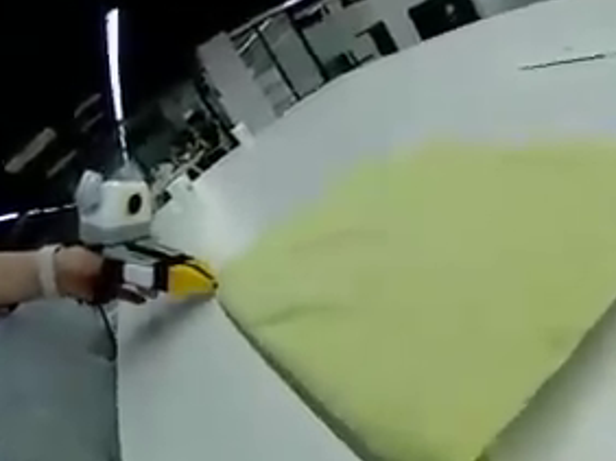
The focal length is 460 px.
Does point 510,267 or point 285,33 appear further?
point 285,33

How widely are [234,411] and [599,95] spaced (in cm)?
35.4

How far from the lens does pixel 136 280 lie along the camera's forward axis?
1.463 ft

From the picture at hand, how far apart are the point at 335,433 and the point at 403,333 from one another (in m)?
0.055

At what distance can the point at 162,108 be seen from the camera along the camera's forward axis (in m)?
6.001

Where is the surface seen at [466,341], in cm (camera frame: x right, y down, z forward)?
(6.2, 4.4, 17.1)

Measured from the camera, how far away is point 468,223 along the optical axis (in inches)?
9.67

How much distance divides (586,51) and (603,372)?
1.479 feet

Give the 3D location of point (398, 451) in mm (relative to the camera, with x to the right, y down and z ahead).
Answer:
(29, 78, 149)

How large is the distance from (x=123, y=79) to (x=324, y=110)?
5.572 metres

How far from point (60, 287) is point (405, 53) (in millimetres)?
1241

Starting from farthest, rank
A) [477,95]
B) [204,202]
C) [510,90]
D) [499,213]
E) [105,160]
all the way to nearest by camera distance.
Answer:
[105,160] → [204,202] → [477,95] → [510,90] → [499,213]

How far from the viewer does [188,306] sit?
18.07 inches

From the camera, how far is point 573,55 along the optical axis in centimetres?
43.3

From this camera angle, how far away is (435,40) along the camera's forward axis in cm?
127.8

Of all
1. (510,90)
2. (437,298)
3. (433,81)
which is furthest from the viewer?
(433,81)

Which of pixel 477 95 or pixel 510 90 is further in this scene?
pixel 477 95

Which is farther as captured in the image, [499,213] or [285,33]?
[285,33]

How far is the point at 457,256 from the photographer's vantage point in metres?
0.225

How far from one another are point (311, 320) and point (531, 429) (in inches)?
6.19

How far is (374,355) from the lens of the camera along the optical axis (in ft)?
0.660

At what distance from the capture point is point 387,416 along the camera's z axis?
0.542 ft

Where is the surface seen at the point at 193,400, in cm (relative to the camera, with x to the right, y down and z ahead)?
(-8.1, 10.8, 28.7)
